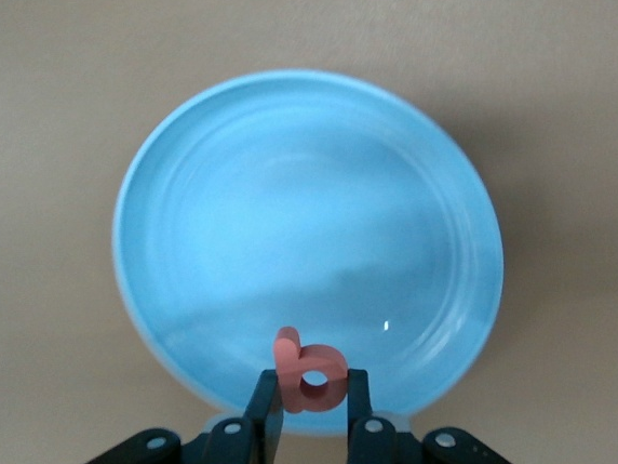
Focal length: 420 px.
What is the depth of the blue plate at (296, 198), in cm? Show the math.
Physical span ≈ 19.0 cm
Edge pixels: (113, 234), (501, 246)
Span in pixels = sqrt((501 - 113)^2 + (246 - 234)^2) = 388 px
Depth = focal length * physical span / span in pixels = 420 * 19.0 / 388 = 20.6 cm
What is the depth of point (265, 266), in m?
0.229
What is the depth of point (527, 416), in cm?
25.4
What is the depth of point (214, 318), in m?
0.240
